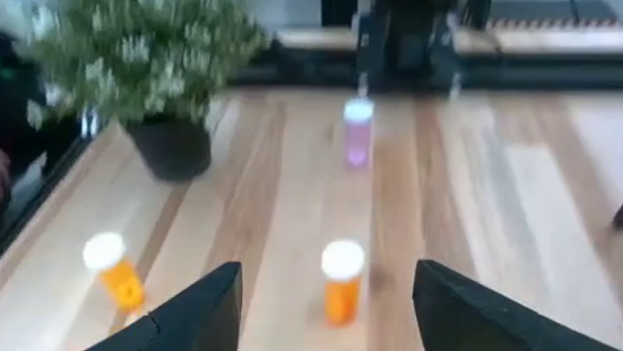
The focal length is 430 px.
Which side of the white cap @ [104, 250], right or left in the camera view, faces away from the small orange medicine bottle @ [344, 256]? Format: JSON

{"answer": "left"}

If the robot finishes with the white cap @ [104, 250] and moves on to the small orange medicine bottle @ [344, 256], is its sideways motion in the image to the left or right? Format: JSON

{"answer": "right"}

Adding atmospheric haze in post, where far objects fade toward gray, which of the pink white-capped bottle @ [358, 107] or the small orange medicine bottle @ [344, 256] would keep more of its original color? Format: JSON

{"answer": "the small orange medicine bottle"}

